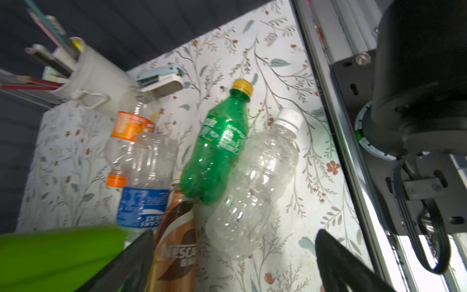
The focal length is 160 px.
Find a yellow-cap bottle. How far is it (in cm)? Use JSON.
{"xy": [217, 149], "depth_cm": 19.6}
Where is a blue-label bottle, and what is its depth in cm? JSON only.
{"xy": [146, 202], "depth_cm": 21.8}
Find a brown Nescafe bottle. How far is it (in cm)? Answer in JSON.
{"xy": [177, 235], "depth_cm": 19.9}
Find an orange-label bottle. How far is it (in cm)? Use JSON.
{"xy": [129, 129], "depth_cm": 26.4}
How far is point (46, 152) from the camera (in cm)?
42.8
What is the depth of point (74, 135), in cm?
40.4
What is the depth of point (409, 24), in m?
0.094
